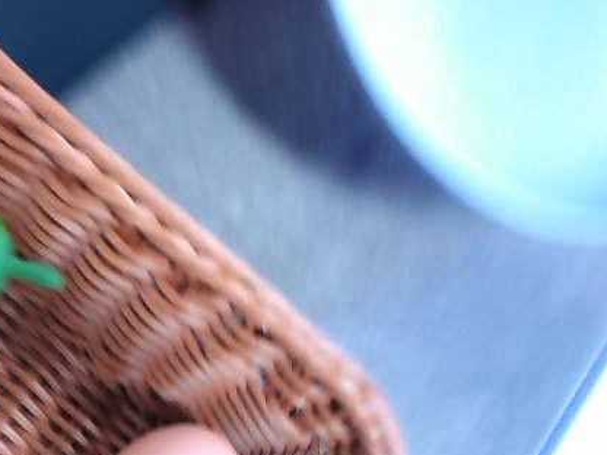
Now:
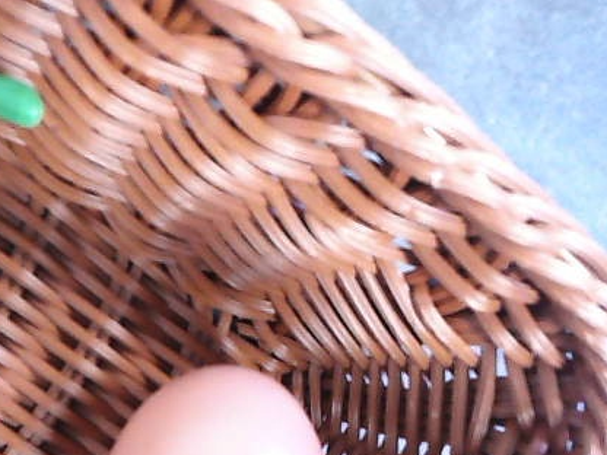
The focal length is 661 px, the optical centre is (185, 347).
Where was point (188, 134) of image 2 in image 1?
[141, 303]
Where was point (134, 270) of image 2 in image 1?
[103, 387]
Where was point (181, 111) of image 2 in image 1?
[138, 291]
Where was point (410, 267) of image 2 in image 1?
[264, 382]
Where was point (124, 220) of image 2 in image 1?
[100, 354]
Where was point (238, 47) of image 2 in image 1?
[167, 259]
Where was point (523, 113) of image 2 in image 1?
[358, 314]
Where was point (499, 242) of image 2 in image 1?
[305, 366]
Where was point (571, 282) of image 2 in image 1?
[344, 390]
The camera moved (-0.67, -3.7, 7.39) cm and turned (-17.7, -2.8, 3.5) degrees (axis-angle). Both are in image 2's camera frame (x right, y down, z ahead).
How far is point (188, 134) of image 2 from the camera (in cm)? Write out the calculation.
Match in image 1: (141, 303)
Lens distortion: small
With the camera's turn undone = (141, 303) rotated by (17.7, 2.8, -3.5) degrees = (162, 89)
Shift in y = 89 - 134 = -45 px
Pixels from centre = 89 - 347 = -258 px
Depth = (focal length * move down - pixels from centre * move ahead) / shift = (661 * (-3.7) - (-258) * 7.39) / (-45) = (-2445.7 - (-1906.62)) / (-45) = -539.08 / (-45) = 12.0 cm
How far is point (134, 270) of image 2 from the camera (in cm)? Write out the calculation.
Match in image 1: (103, 387)
Lens distortion: small
With the camera's turn undone = (103, 387) rotated by (17.7, 2.8, -3.5) degrees = (130, 184)
Shift in y = 184 - 270 = -86 px
Pixels from centre = 184 - 347 = -163 px
Depth = (focal length * move down - pixels from centre * move ahead) / shift = (661 * (-3.7) - (-163) * 7.39) / (-86) = (-2445.7 - (-1204.57)) / (-86) = -1241.13 / (-86) = 14.4 cm
